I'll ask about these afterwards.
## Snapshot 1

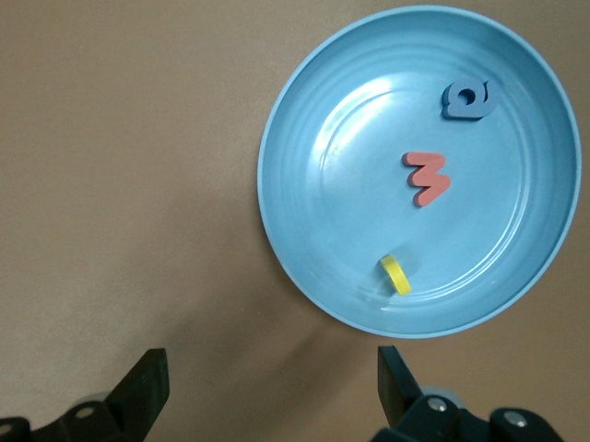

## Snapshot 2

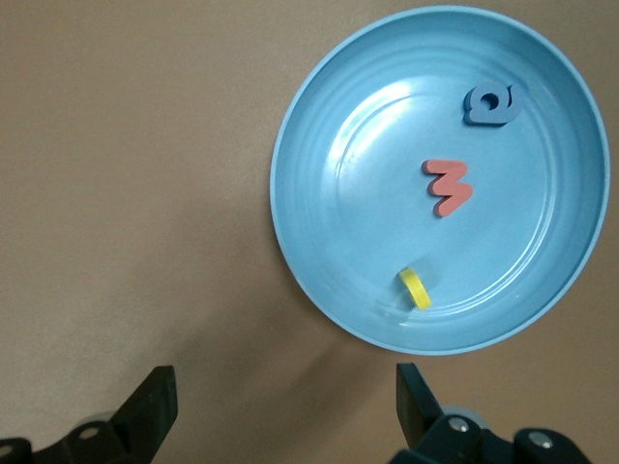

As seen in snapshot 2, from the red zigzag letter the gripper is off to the left.
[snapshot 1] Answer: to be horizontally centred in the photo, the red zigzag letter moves left.
